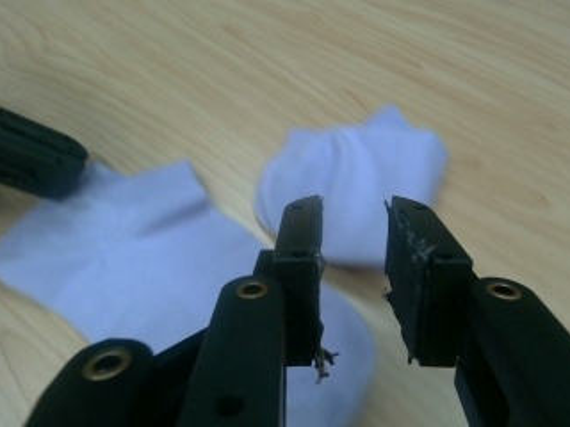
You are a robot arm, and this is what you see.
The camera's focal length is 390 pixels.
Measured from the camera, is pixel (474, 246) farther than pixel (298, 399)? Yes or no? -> Yes.
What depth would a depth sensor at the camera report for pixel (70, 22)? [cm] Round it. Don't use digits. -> Thirty-one centimetres.
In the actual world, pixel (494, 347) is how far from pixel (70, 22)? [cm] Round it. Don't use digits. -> Thirty-six centimetres.
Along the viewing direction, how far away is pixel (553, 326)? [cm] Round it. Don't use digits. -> Six centimetres.
